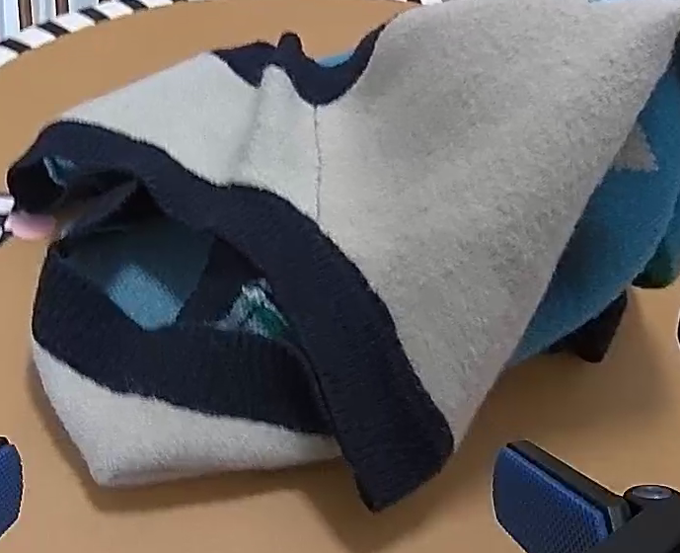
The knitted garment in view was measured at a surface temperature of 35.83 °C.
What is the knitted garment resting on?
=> A tan, orange-brown surface
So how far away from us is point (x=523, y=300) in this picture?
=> 27.9cm
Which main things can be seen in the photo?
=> A knitted garment, a tan surface and blue-padded gripper fingers
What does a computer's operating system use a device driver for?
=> It uses a device driver to communicate with and control a piece of hardware.
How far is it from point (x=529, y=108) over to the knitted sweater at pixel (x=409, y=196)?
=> 7.0cm
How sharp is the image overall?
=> The image is somewhat soft, with fine detail slightly blurred.
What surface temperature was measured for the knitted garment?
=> 35.83 °C
